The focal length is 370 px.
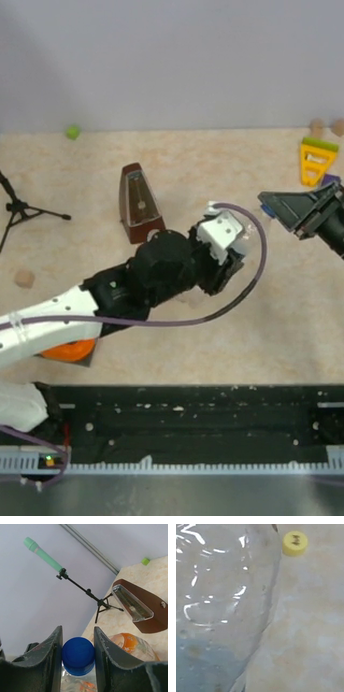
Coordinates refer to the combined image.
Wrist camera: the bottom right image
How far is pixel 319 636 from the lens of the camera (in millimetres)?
428

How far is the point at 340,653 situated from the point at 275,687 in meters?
0.080

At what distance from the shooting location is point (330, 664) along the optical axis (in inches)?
16.28

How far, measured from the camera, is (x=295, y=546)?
47.3 centimetres

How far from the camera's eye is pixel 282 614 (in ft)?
1.430

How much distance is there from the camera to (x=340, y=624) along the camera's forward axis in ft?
1.443

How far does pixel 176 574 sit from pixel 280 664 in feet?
1.097

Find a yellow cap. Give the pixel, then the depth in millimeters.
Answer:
(294,542), 478 millimeters

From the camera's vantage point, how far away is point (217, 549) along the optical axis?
8.2 centimetres

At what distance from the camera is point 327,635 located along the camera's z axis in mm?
431

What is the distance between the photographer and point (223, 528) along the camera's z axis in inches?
3.28

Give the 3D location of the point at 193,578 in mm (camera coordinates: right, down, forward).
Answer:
(-14, -6, 81)

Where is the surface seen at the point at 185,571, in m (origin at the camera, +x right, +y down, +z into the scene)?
(-0.016, -0.008, 0.080)
